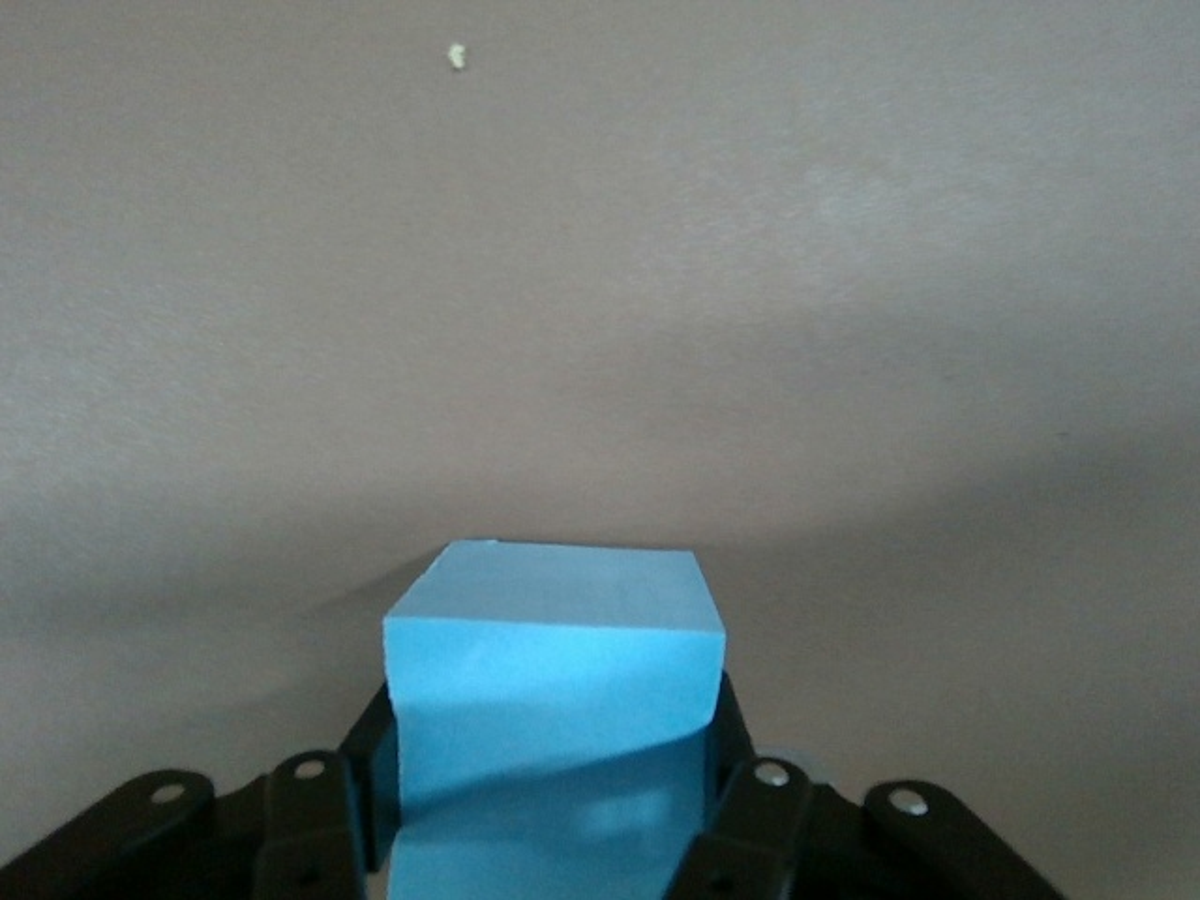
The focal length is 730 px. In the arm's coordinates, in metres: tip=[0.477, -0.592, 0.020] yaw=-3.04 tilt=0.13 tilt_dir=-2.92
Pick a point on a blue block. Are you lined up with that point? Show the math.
Blue block: at (557, 660)
Going straight down, the gripper lands at: (560, 732)
Offset right in the image ≈ -0.002 m
Offset up in the image ≈ 0.028 m
Image right, in the arm's axes = (cos(yaw), sin(yaw)) = (cos(-3.04), sin(-3.04)) = (-0.995, -0.101)
Image up, in the arm's axes = (-sin(yaw), cos(yaw)) = (0.101, -0.995)
Move = offset right × image right + offset up × image up = -0.002 × (-0.995, -0.101) + 0.028 × (0.101, -0.995) = (0.005, -0.028) m
Target = tip + move = (0.477, -0.592) + (0.005, -0.028) = (0.482, -0.620) m
Distance to move = √(0.005² + (-0.028)²) = 0.028 m
Lined up (within 0.02 m)? 0.028 ≥ 0.02, so no
